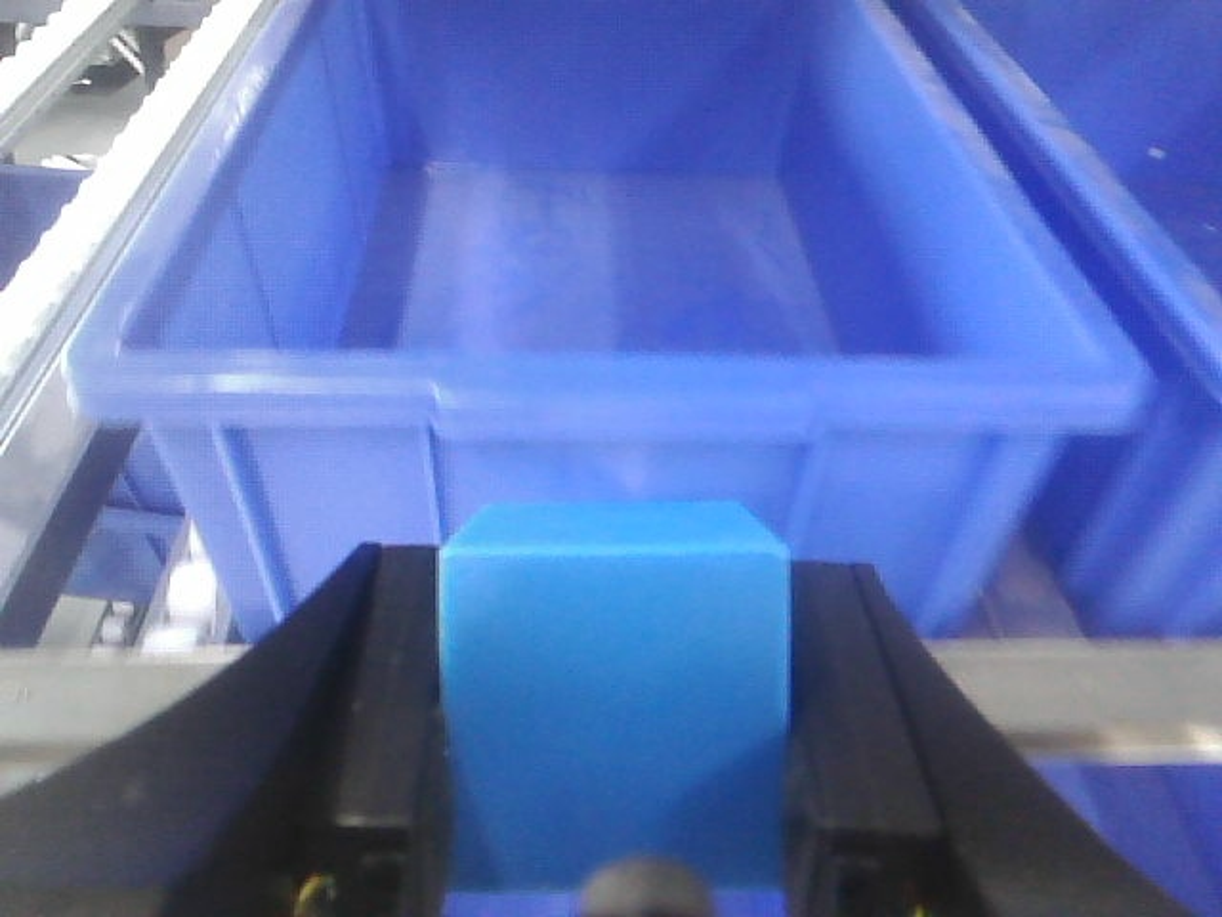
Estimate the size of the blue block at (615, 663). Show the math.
Real size ~ 3.7 cm
Edges: (614, 505), (617, 857)
Size in pixels = sqrt((617 - 614)**2 + (857 - 505)**2) = 352 px
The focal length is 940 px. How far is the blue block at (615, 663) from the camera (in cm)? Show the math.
Depth = focal length * real size / size in pixels = 940 * 3.7 / 352 = 9.9 cm
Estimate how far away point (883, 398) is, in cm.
31.4
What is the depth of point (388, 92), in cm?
66.0
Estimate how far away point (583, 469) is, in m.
0.317
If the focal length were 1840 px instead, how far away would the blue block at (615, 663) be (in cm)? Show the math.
Depth = focal length * real size / size in pixels = 1840 * 3.7 / 352 = 19.3 cm
